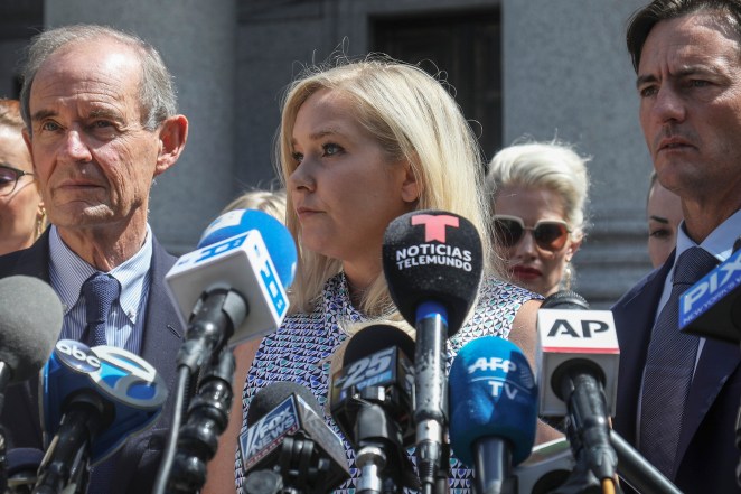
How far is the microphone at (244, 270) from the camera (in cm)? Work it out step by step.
Edge pixels: (233, 210), (233, 347)
Actual span across the view ≈ 24.6 cm
Span in the image = 347 - 210 = 137 px
Focal length ≈ 1220 px
Depth = focal length * actual span / span in the image = 1220 * 24.6 / 137 = 219.1 cm
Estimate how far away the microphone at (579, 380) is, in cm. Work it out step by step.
Edge pixels: (582, 296), (580, 482)
Actual span across the view ≈ 32.7 cm
Span in the image = sqrt((582 - 580)^2 + (482 - 296)^2) = 186 px
Depth = focal length * actual span / span in the image = 1220 * 32.7 / 186 = 214.5 cm
